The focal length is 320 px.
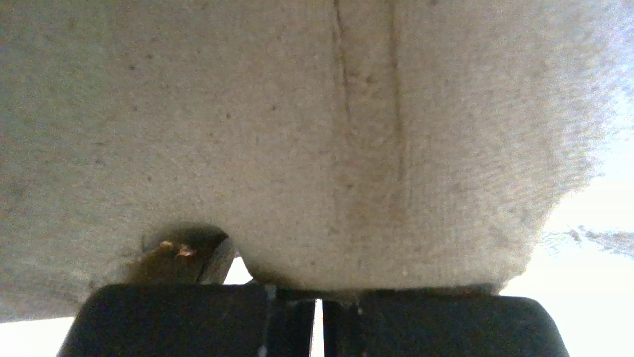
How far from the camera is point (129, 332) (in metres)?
0.030

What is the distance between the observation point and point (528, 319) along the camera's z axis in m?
0.032

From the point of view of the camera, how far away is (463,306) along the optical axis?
0.108 feet

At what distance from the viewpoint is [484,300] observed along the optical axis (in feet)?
0.109

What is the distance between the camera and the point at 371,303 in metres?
0.032

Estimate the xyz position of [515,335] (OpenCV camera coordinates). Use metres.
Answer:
(0.018, 0.015, 0.030)

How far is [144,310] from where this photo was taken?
32 millimetres

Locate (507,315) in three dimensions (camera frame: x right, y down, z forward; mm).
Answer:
(19, 13, 32)

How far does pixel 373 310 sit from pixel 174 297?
2.0cm

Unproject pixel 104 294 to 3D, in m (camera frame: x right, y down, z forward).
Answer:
(-0.023, 0.012, 0.034)

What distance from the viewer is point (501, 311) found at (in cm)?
3.2

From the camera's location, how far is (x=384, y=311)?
0.031 m

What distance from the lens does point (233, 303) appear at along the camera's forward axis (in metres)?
0.032
